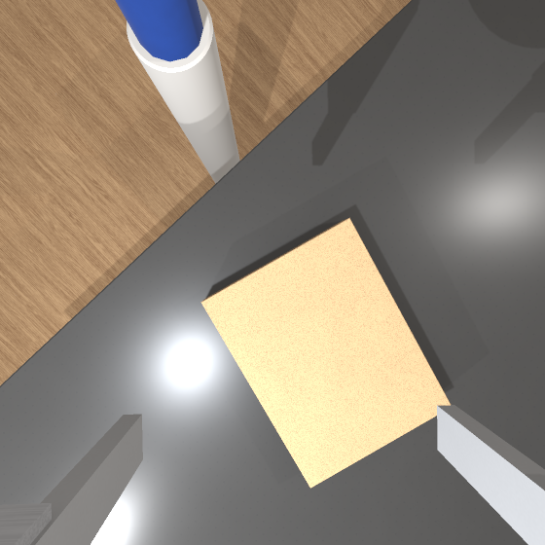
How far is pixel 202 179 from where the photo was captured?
1.115 metres

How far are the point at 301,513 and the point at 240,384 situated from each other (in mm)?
176

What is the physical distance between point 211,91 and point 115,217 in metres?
0.826

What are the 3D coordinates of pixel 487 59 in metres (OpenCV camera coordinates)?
(0.247, -0.244, 0.378)

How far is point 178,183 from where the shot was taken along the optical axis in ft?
3.649

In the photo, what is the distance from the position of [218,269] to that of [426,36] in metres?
0.355

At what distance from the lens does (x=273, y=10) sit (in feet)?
3.586

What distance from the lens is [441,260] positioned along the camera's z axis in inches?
15.34

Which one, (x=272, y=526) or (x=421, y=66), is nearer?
(x=421, y=66)

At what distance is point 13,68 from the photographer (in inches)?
42.11

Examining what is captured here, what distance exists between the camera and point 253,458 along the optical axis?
39.4cm

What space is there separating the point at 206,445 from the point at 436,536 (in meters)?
0.308

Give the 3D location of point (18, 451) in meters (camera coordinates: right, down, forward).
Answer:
(-0.295, 0.207, 0.382)

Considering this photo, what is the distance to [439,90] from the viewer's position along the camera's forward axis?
37.8 centimetres

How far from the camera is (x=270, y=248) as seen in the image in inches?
14.98

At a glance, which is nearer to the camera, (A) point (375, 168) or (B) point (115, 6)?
(A) point (375, 168)

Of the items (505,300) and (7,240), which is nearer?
(505,300)
